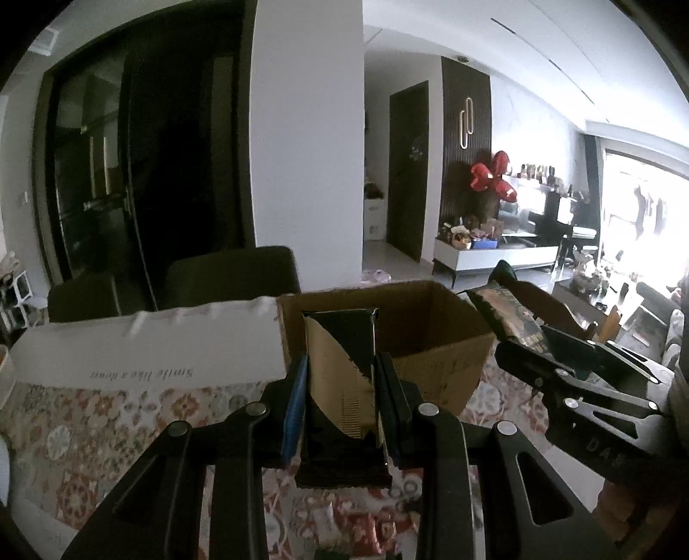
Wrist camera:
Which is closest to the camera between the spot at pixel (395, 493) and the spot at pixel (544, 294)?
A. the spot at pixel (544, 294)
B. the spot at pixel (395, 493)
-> B
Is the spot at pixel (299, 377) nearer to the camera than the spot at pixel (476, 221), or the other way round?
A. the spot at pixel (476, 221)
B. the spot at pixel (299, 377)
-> B
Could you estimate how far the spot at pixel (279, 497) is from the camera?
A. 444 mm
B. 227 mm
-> B
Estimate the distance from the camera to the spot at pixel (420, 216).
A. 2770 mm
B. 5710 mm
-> A
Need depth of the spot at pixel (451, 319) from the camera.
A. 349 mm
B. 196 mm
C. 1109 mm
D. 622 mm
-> A
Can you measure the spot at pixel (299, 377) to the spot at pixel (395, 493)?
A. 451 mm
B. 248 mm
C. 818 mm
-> B
